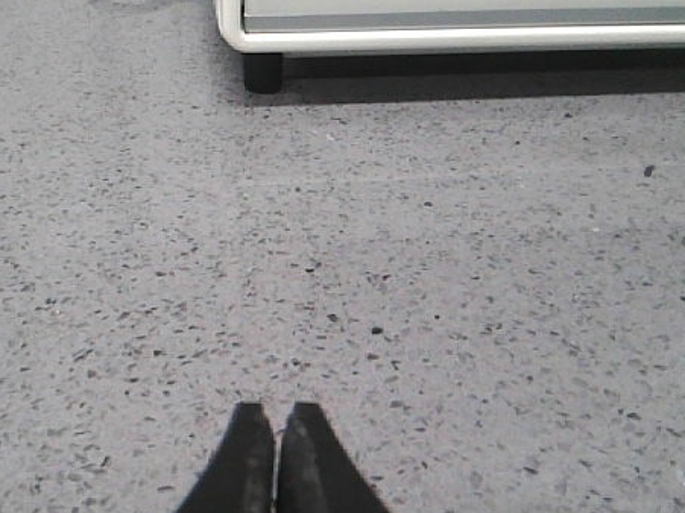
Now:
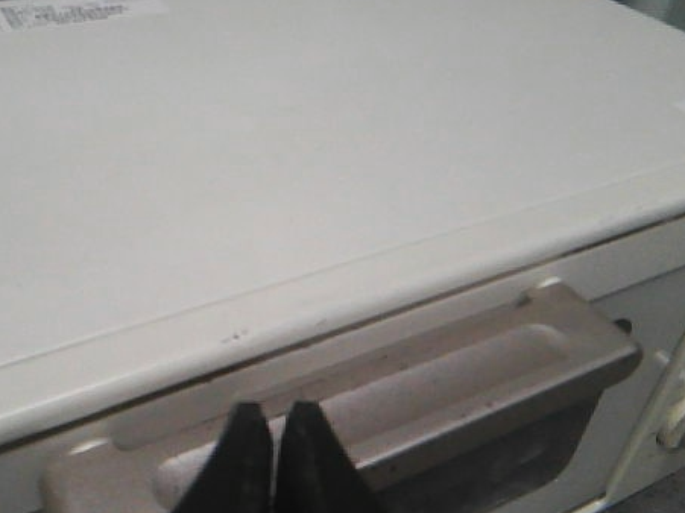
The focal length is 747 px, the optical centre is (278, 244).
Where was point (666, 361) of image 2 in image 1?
out of view
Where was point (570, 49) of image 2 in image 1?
out of view
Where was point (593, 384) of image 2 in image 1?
out of view
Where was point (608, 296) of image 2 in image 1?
out of view
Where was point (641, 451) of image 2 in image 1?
out of view
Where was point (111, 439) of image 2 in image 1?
out of view
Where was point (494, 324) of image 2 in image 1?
out of view
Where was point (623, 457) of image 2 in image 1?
out of view
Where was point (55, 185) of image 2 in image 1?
out of view
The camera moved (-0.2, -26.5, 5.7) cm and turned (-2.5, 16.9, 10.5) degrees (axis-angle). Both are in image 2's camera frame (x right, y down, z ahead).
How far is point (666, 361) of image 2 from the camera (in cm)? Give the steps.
Same point in image 1: out of view, so can't triangulate
Depth by eye ≈ 25.7 cm
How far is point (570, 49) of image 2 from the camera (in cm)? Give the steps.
Same point in image 1: out of view, so can't triangulate
Depth by eye ≈ 26.8 cm
